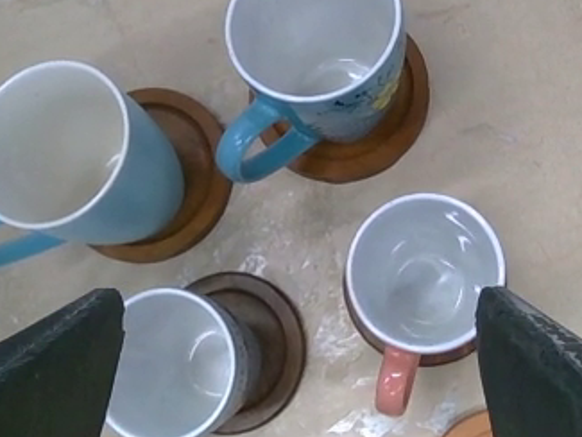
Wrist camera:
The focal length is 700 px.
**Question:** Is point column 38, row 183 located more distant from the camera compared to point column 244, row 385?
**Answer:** yes

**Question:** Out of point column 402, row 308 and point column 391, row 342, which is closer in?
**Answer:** point column 391, row 342

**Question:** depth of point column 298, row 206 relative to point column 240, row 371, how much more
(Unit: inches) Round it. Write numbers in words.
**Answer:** four inches

